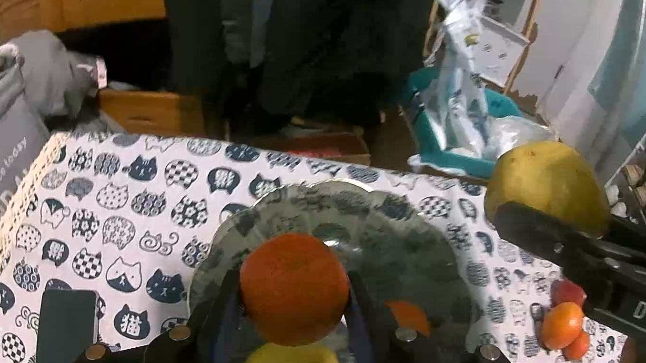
<question>When swapping the smaller orange located at (410, 316) and the large orange located at (293, 281), which object travels toward the left of the frame: the smaller orange located at (410, 316) or the large orange located at (293, 281)?</question>
<answer>the smaller orange</answer>
<question>From the camera's view, a person staring at the smaller orange located at (410, 316) hears 'look at the large orange located at (293, 281)'. Which way do they turn, left or right?</question>
<answer>left</answer>
<question>In a camera frame with z pointing forward, is the z-offset from the smaller orange located at (410, 316) to the large orange located at (293, 281) positive or negative?</question>
<answer>negative</answer>
